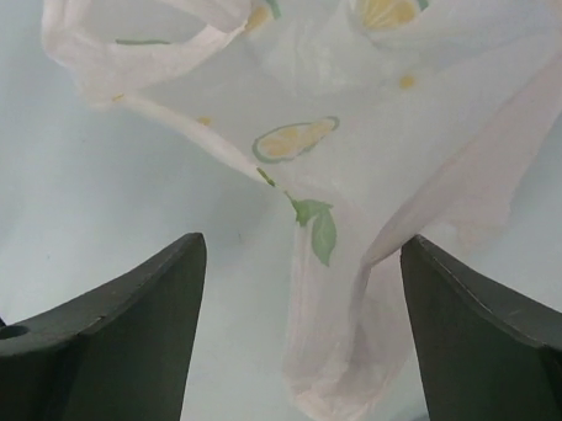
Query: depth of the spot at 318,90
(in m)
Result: Close to 0.367 m.
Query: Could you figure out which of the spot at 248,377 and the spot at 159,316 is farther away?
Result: The farther one is the spot at 248,377.
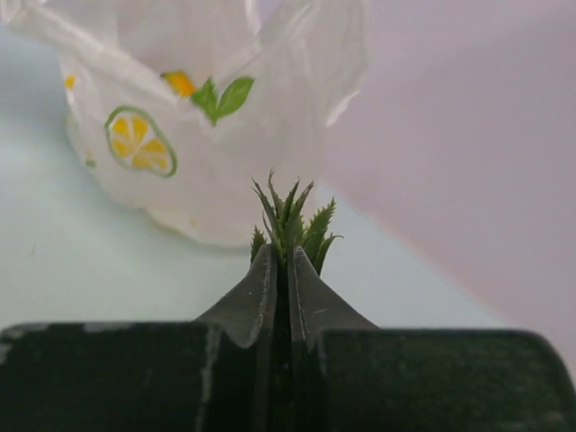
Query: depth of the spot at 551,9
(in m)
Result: Close to 0.474 m.
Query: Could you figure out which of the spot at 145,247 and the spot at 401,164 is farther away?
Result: The farther one is the spot at 401,164.
